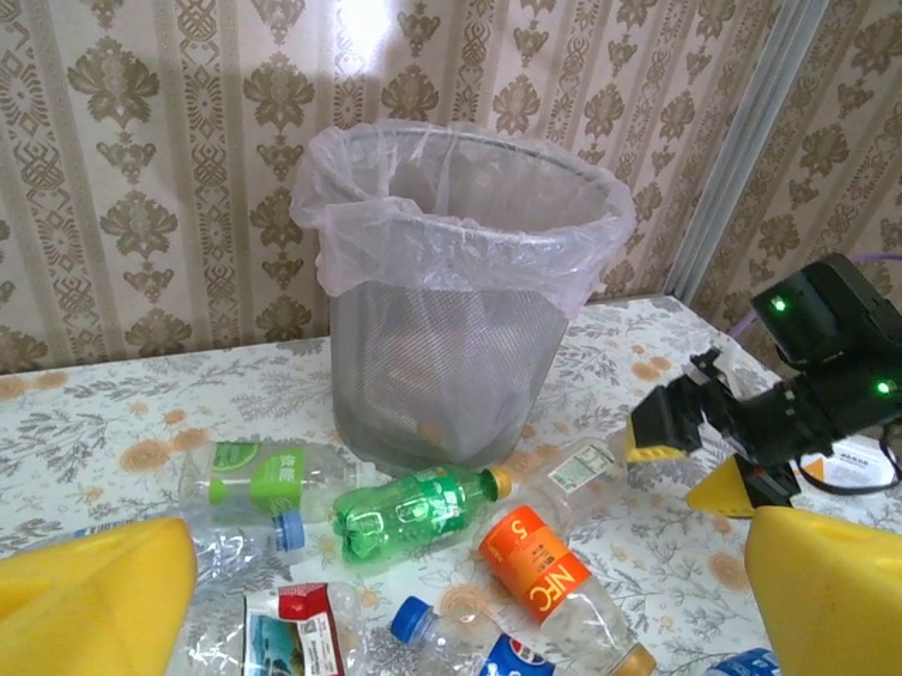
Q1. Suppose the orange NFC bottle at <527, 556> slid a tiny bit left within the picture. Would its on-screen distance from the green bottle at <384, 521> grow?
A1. no

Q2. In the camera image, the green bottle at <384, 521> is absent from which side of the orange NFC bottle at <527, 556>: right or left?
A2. right

